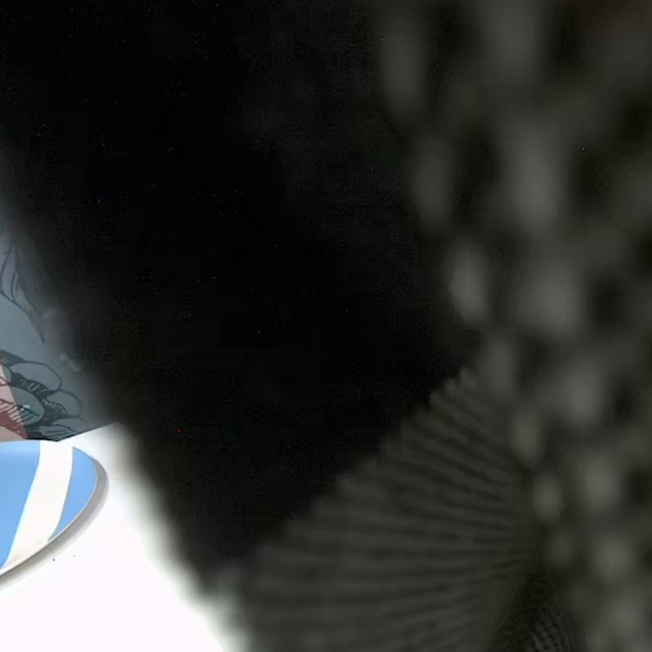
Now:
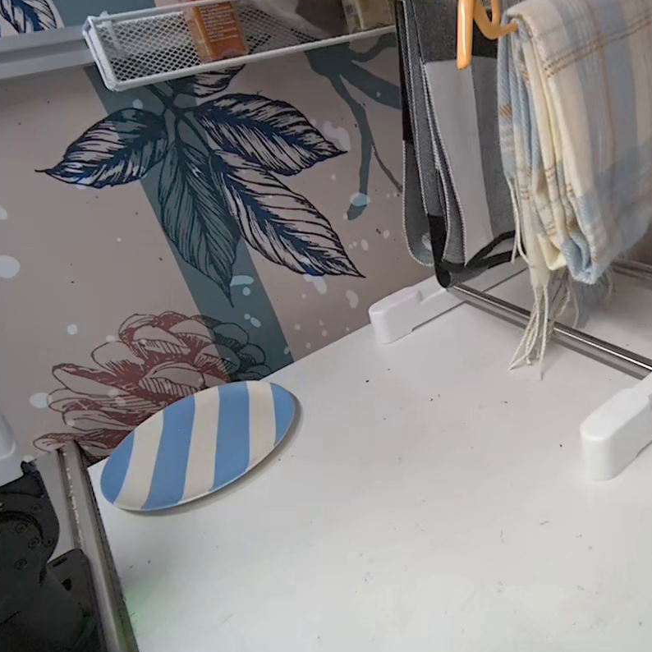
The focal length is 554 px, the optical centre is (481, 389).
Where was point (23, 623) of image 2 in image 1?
moved
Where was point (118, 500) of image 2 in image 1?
out of view
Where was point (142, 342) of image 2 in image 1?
out of view
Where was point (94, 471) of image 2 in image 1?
out of view
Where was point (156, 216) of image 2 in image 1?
out of view
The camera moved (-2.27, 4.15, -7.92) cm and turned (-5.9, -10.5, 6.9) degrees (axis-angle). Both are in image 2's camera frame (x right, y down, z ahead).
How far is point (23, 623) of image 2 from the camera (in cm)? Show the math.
Match in image 1: it moved, so can't triangulate
Depth by eye ≈ 36.3 cm
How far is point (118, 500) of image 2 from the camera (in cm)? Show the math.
Match in image 1: out of view, so can't triangulate
Depth by eye ≈ 54.3 cm
